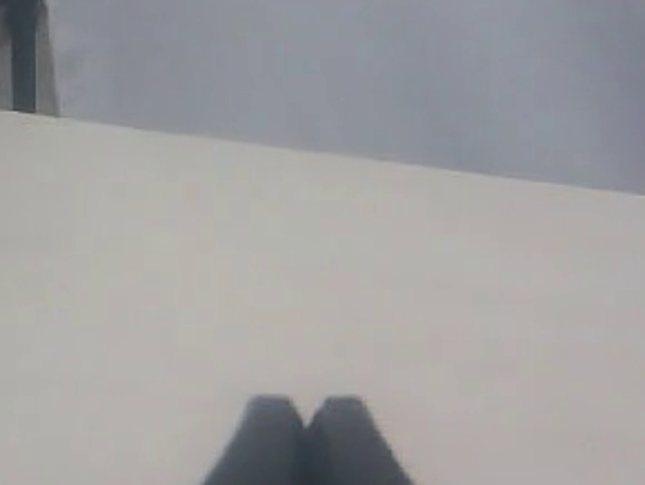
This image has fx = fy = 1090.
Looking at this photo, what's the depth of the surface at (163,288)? Estimated at 55.3 cm.
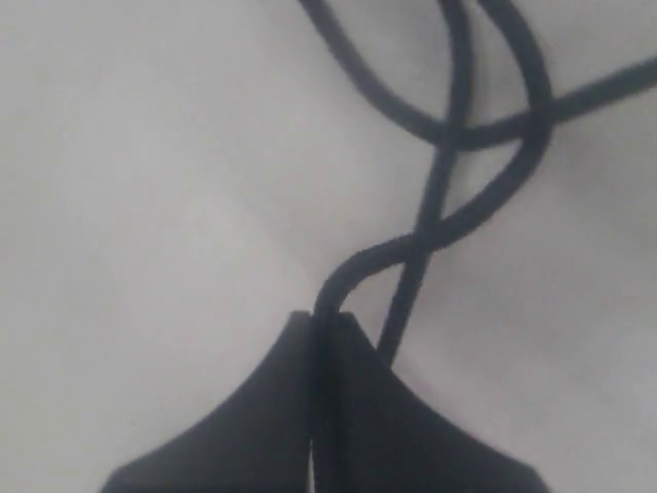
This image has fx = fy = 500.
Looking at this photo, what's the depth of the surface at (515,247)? Estimated at 16.6 cm.
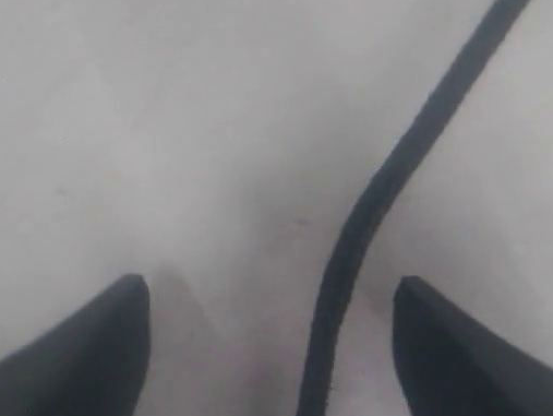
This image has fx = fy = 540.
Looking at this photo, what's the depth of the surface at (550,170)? Estimated at 13.8 cm.
